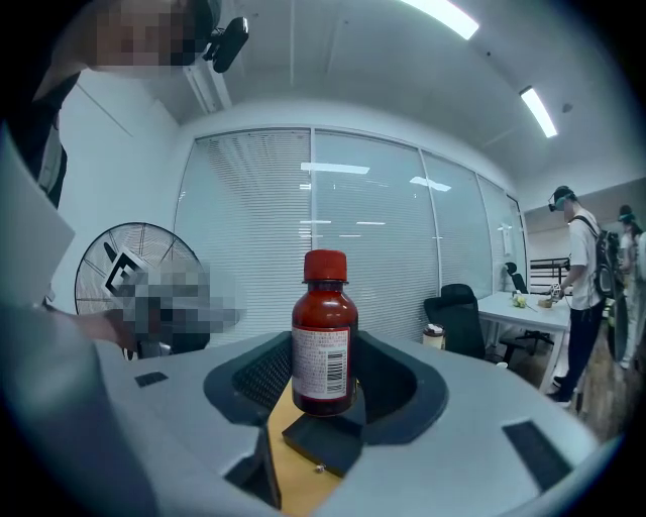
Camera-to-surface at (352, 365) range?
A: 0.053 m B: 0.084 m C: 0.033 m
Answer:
B
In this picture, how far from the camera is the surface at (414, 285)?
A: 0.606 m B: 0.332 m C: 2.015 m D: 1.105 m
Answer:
D
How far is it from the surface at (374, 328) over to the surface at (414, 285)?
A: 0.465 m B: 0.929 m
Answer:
A
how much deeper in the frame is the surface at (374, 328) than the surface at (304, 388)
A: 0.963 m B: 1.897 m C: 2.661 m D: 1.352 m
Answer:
A
